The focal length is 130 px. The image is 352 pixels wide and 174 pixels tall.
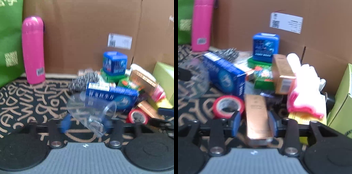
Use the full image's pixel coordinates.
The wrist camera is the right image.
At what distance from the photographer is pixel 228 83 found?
0.684ft

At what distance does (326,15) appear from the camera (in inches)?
8.90

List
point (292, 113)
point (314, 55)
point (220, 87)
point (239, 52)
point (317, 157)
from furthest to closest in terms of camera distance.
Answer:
point (239, 52)
point (314, 55)
point (220, 87)
point (292, 113)
point (317, 157)

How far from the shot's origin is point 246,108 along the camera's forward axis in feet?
0.527

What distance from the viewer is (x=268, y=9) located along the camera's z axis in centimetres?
28.0

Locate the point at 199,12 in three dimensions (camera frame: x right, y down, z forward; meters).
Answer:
(-0.194, -0.225, 0.304)

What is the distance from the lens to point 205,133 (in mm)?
83

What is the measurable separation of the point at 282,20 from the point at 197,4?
0.854 feet

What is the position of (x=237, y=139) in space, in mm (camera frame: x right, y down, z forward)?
(-36, 71, 161)

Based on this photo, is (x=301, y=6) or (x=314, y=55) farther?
(x=314, y=55)

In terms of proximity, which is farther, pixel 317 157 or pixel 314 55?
pixel 314 55

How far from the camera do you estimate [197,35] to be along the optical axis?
337 millimetres

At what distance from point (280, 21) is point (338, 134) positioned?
0.283 metres

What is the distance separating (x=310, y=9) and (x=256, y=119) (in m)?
0.254

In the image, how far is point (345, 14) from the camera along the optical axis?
0.202 metres

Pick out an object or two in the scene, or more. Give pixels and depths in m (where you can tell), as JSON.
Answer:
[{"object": "pink-and-white glove", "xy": [303, 95], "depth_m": 0.176}, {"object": "red tape roll", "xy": [227, 106], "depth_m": 0.196}, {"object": "cup", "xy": [195, 81]}, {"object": "long copper-coloured box", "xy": [257, 119], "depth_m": 0.149}]

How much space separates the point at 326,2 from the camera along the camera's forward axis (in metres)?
0.210

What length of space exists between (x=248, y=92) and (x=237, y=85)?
44 mm
